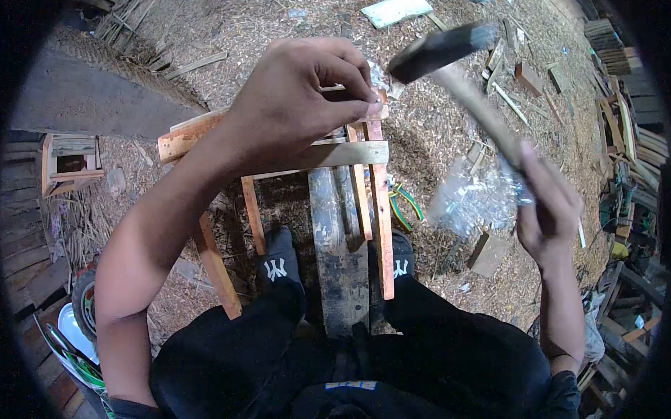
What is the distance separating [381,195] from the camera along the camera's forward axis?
225 mm

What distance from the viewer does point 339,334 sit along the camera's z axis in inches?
19.99

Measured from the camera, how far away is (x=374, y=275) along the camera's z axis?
1.774 ft

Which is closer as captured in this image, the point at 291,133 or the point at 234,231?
the point at 291,133

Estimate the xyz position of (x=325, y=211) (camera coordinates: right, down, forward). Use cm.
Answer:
(-2.0, 0.4, 45.7)

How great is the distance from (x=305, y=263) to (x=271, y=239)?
104mm

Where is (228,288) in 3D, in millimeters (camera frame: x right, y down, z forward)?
(-136, 99, 245)

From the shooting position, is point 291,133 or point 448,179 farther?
point 448,179

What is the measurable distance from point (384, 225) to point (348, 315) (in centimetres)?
36.1

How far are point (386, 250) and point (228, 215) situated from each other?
42.5cm

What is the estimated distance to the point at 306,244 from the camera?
53.4cm

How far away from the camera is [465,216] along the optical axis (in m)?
0.518

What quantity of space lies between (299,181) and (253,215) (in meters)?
0.148

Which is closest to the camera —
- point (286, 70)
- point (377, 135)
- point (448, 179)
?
point (286, 70)

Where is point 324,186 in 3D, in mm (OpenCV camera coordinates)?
(-22, -46, 446)

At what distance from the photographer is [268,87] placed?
0.381 feet

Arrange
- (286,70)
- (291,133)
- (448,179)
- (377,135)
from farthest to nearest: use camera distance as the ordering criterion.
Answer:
(448,179) → (377,135) → (291,133) → (286,70)

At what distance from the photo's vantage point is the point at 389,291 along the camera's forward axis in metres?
0.266

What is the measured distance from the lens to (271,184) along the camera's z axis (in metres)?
0.511

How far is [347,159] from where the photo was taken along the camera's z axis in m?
0.205

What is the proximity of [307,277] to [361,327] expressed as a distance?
19.1cm

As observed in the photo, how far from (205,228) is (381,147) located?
213 millimetres

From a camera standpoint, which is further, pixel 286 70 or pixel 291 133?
pixel 291 133
